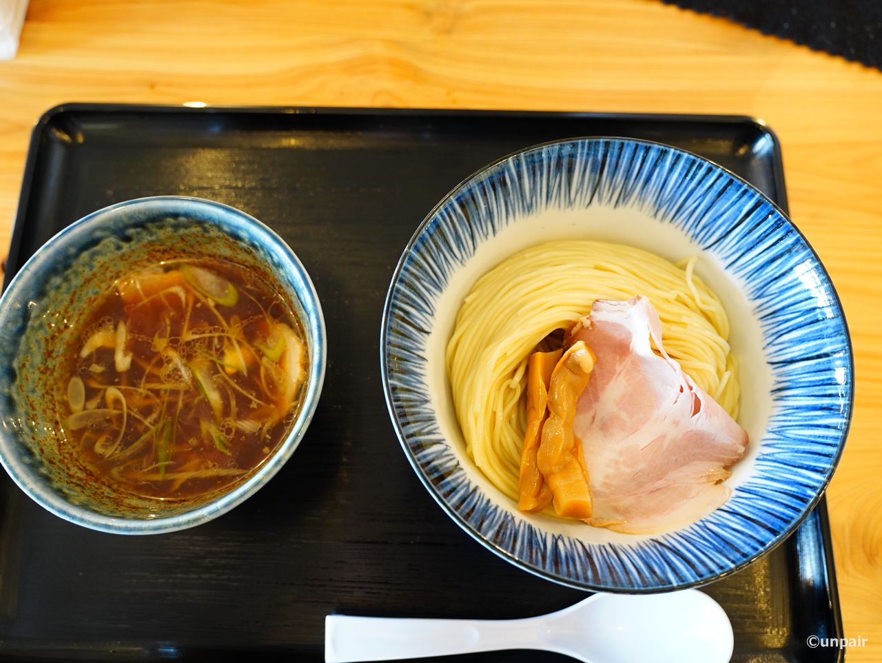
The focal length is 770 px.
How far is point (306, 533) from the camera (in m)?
0.358
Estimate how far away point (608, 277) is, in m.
0.359
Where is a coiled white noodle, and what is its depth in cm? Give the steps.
Position in the image: (555, 307)
Edge pixels: (449, 375), (708, 288)
Span in pixels = sqrt((708 - 449)**2 + (375 - 288)**2) = 273 px
Physical span ~ 12.6 cm
Depth = focal length * physical span / span in pixels = 770 * 12.6 / 273 = 35.5 cm
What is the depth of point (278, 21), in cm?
46.5
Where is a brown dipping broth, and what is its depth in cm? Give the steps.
Position in the image: (185, 378)
Edge pixels: (94, 470), (273, 290)
Span in pixels = sqrt((273 - 94)**2 + (470 - 290)**2) = 254 px
Physical span ~ 11.9 cm
Depth = focal length * physical span / span in pixels = 770 * 11.9 / 254 = 36.1 cm
